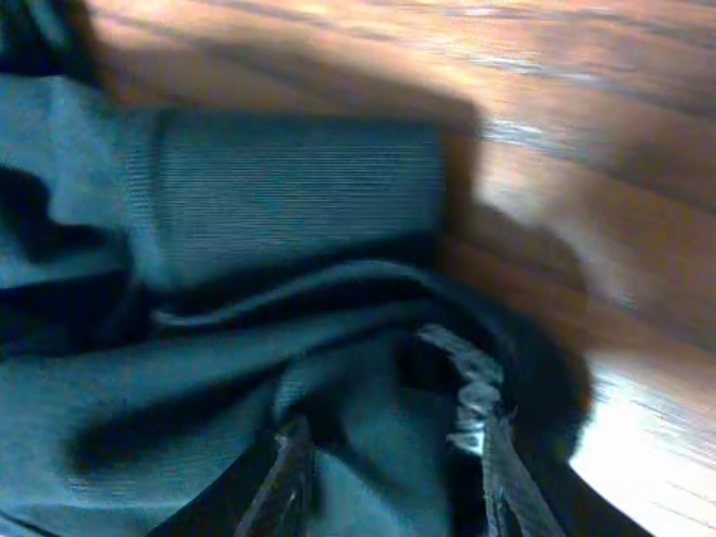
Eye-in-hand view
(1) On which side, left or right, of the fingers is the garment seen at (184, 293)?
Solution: Left
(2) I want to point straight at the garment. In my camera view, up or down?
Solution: Up
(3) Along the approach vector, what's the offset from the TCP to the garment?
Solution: About 40 mm
